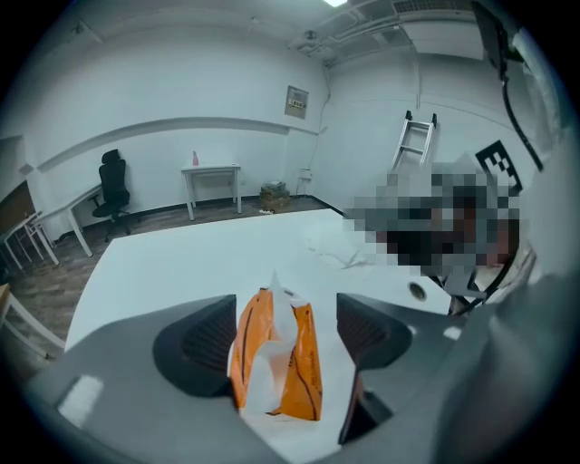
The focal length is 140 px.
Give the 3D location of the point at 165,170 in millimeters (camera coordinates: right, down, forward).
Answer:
(-1672, -830, 1411)

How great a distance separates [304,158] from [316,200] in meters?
0.839

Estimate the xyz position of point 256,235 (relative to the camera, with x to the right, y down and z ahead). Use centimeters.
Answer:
(-8.8, 1.1, 37.3)

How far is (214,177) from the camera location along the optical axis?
5.986 ft

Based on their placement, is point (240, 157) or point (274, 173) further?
point (274, 173)

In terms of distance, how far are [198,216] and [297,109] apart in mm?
2213

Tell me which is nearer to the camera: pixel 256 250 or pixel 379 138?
pixel 256 250

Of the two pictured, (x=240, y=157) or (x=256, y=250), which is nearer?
(x=256, y=250)

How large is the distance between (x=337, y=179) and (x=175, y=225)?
2439 millimetres

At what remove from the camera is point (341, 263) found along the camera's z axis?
30.8 cm

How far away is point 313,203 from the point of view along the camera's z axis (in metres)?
2.510

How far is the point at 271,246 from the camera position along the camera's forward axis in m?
0.341

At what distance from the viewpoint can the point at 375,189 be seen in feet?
5.288

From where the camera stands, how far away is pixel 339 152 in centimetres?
192.5

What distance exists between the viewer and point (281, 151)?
207.6 cm

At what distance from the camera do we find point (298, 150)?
2178 millimetres

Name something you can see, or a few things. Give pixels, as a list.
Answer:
- soft orange plastic tissue pack (304, 363)
- white tissue (269, 363)

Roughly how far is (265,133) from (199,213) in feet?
5.008
